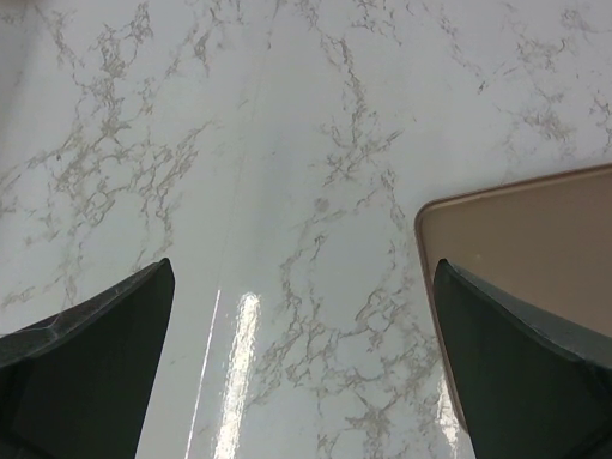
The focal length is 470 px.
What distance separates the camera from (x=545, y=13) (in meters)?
0.405

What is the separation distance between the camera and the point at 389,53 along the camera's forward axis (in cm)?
42.7

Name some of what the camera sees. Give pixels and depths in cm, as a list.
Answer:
- flat tan lid (561, 269): 35.9 cm

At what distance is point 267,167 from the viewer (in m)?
0.428

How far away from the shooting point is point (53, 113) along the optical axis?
490 mm

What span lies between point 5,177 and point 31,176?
0.107ft

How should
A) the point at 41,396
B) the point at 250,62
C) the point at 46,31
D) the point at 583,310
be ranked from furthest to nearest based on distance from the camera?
the point at 46,31, the point at 250,62, the point at 583,310, the point at 41,396

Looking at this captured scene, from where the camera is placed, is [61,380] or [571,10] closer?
[61,380]

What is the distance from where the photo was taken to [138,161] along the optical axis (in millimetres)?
457

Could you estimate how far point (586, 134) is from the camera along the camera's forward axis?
14.86 inches

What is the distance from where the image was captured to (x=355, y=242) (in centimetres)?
39.8

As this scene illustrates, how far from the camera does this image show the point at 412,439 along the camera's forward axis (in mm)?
358

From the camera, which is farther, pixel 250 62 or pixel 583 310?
pixel 250 62

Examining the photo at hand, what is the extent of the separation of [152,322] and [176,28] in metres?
0.432

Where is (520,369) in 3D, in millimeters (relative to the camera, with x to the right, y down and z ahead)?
(42, 27, 92)

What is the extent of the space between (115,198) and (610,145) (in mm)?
441

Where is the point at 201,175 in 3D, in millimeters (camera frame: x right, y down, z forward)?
(-98, -51, 439)

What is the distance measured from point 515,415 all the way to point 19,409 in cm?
9.0
